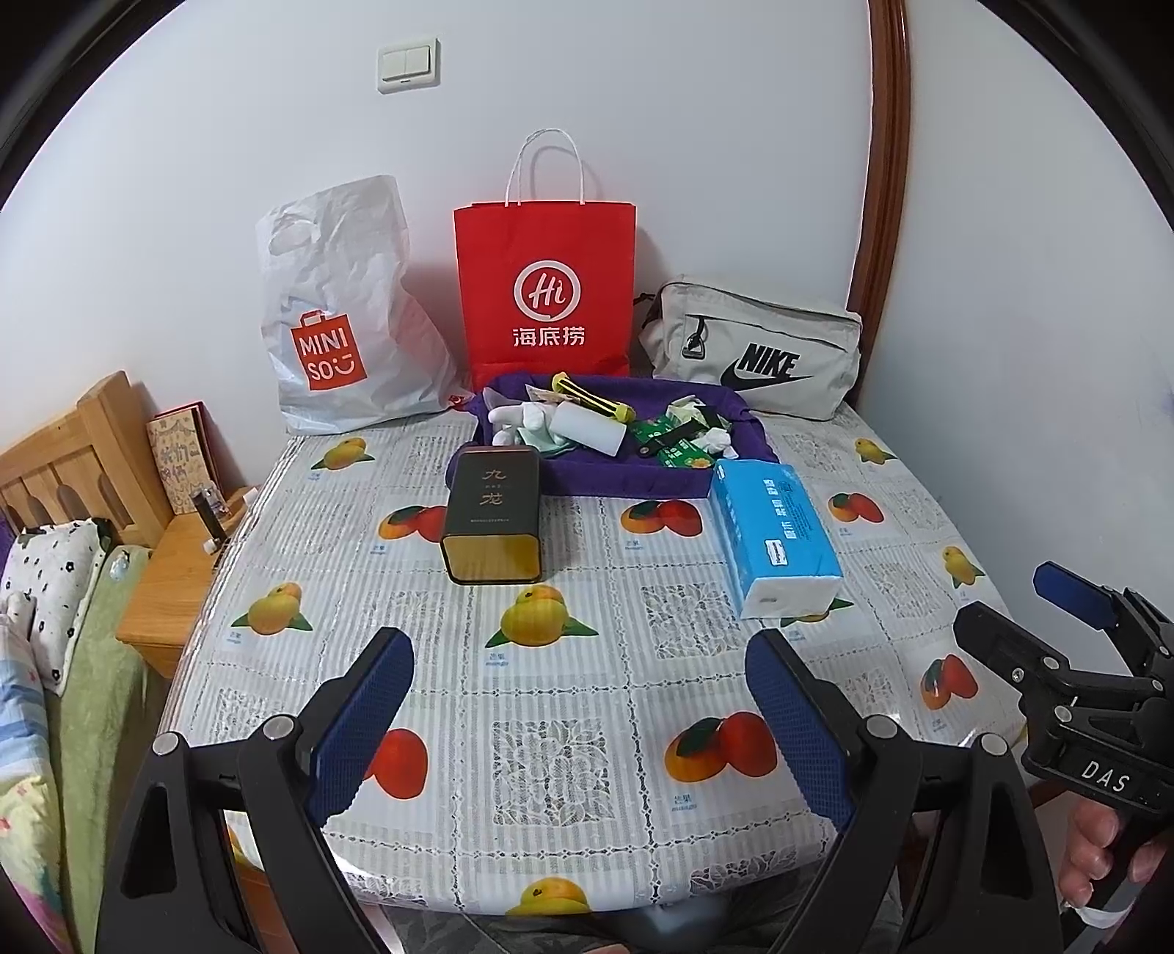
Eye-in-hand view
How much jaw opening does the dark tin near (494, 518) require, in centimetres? 7.8 cm
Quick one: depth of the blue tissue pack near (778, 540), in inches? 13.7 in
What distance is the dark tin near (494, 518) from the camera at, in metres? 0.355 m
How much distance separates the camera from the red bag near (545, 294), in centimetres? 53.3 cm
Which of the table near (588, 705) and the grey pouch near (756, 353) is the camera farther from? the grey pouch
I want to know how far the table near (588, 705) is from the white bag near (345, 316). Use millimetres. 467 mm
